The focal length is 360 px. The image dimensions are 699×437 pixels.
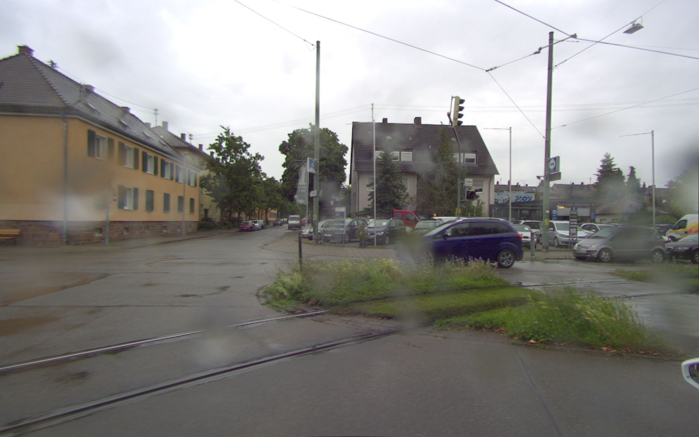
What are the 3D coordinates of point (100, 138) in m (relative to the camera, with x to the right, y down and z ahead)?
(-15.18, -4.76, 21.60)

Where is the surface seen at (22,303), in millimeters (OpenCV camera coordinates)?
(-17068, 4097, 18532)

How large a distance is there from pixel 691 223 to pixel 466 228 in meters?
24.1

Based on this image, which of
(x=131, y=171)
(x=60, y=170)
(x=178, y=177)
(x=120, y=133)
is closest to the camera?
(x=60, y=170)

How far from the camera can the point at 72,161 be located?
18907 millimetres

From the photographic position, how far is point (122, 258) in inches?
486

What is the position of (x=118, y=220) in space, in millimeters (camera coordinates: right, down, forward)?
(-15285, -7, 23414)

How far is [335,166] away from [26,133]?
25.0 meters

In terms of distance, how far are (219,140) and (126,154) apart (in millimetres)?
21639

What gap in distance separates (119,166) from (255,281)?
806 inches

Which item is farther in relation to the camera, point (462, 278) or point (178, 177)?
point (178, 177)

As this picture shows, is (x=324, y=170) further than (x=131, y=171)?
Yes

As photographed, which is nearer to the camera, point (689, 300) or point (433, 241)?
point (689, 300)

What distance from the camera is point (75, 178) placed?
19.0m

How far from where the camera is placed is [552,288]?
16.6 ft

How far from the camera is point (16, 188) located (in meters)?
18.6

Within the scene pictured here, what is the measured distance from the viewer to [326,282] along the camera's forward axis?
7.13 meters

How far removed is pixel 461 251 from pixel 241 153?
37.8 meters

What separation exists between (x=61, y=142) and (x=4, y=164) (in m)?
2.96

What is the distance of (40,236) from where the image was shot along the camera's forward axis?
18.8 metres

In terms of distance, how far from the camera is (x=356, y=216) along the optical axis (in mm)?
40232

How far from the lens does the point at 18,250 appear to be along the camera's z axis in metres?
16.5

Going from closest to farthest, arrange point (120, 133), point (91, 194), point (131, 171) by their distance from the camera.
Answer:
1. point (91, 194)
2. point (120, 133)
3. point (131, 171)
